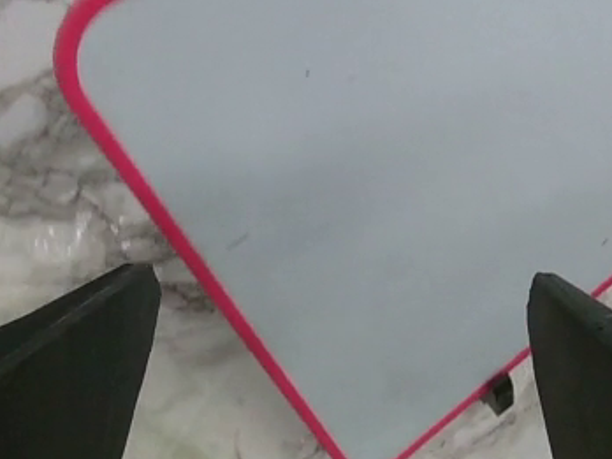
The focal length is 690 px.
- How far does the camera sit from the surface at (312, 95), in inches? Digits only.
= 9.5
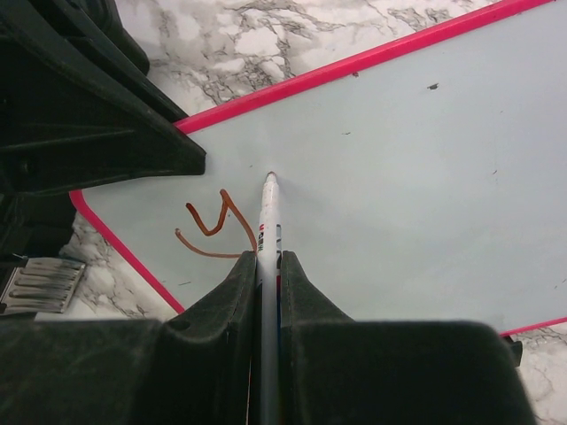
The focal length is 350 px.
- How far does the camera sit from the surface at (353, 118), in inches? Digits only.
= 6.4
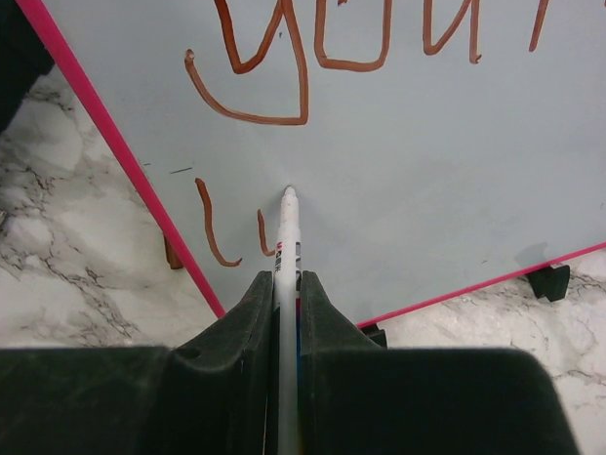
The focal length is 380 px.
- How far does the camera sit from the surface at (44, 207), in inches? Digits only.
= 13.2
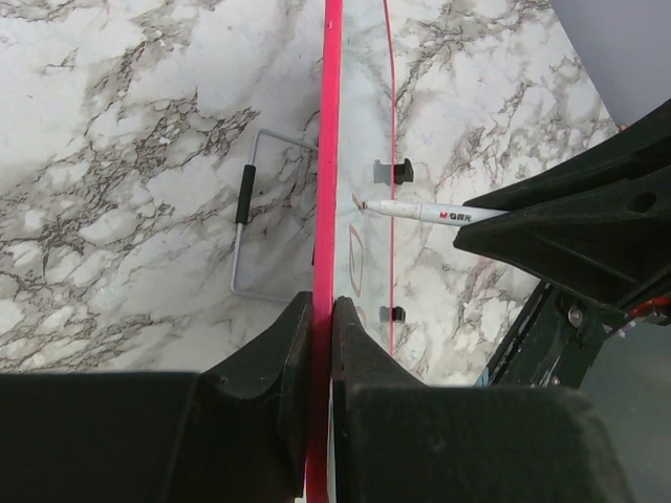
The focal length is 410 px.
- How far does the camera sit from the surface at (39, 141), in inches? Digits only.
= 11.6
